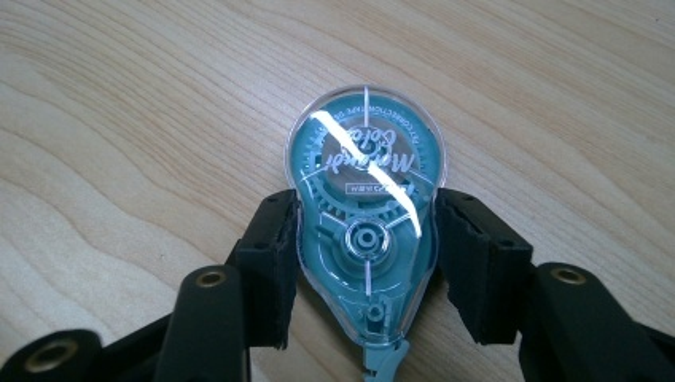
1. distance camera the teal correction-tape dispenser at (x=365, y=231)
approximately 90 mm
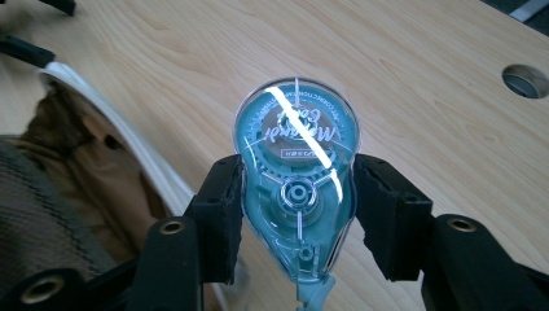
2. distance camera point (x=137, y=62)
approximately 319 mm
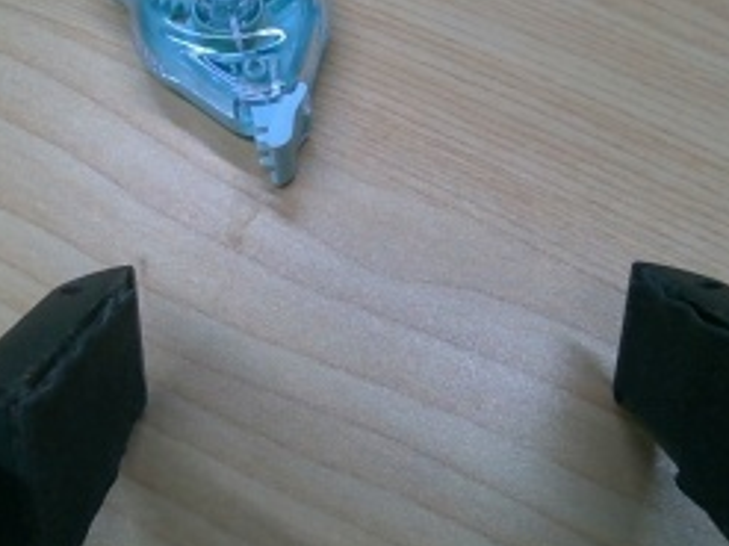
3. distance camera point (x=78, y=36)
approximately 138 mm
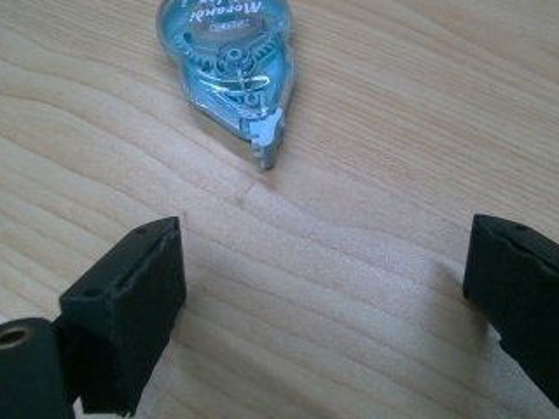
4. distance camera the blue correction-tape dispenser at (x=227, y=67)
approximately 130 mm
